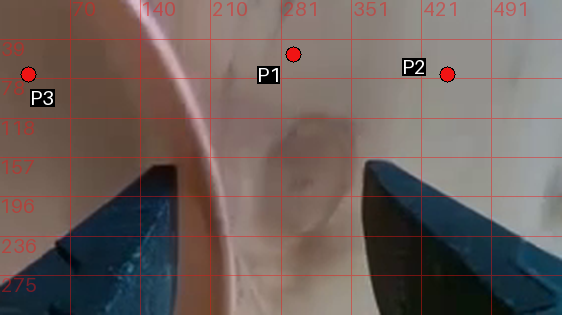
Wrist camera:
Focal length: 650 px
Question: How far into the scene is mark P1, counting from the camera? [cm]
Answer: 11.3

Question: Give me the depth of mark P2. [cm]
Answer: 11.9

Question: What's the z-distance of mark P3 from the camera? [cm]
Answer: 10.7

